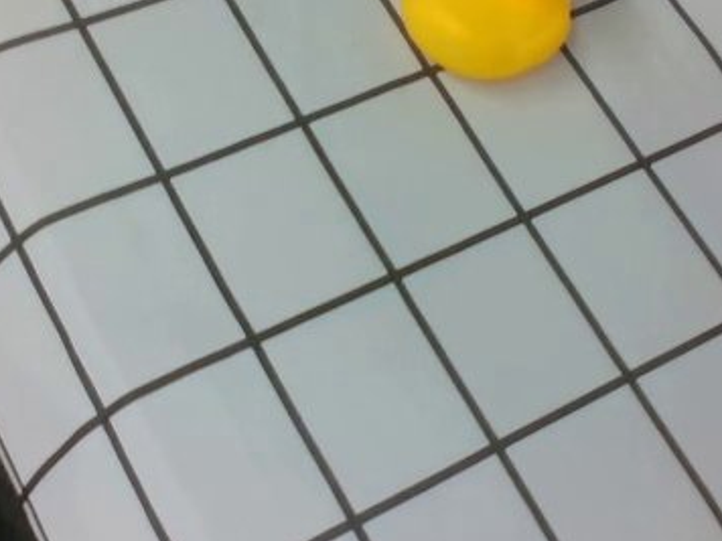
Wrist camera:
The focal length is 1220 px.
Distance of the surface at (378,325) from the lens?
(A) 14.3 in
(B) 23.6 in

A

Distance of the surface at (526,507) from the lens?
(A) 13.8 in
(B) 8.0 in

A

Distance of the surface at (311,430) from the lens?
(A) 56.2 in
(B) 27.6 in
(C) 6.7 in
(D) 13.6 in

D

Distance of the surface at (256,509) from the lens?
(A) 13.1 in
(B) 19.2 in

A

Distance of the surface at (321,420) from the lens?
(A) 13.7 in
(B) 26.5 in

A

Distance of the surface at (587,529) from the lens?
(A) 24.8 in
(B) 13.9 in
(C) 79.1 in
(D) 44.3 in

B

